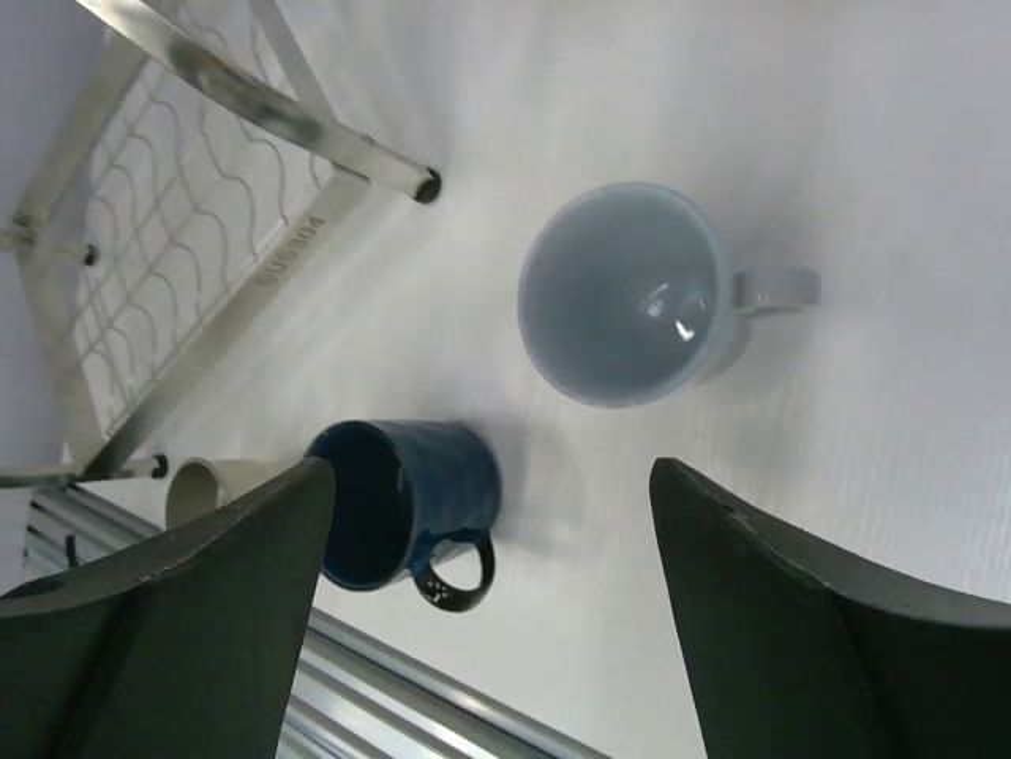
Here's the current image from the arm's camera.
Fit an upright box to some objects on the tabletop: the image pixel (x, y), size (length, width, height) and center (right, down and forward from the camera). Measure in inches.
light gray mug: [629, 294]; [3.8, 3.3, 3.7]; [2.8, -1.1, 10.7] in

